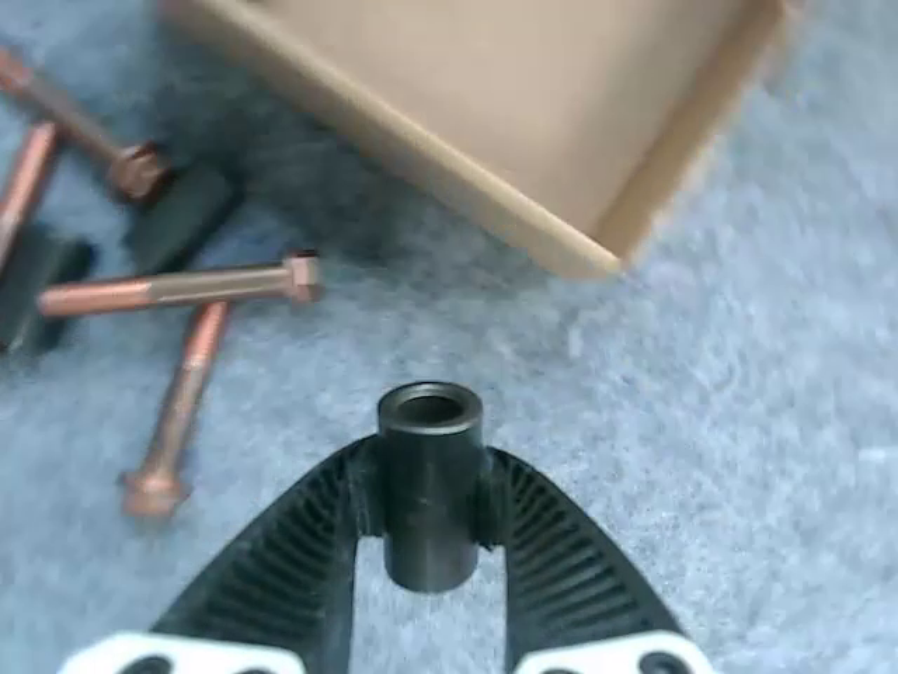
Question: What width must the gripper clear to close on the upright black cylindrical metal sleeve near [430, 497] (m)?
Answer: roughly 0.017 metres

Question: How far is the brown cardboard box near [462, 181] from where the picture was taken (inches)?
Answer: roughly 5.9 inches

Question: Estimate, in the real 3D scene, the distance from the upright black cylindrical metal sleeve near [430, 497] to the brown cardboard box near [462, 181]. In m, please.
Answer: roughly 0.075 metres

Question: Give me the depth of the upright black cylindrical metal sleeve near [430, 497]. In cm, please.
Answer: roughly 11.1 centimetres

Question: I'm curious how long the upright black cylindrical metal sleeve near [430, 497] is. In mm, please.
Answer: roughly 40 millimetres

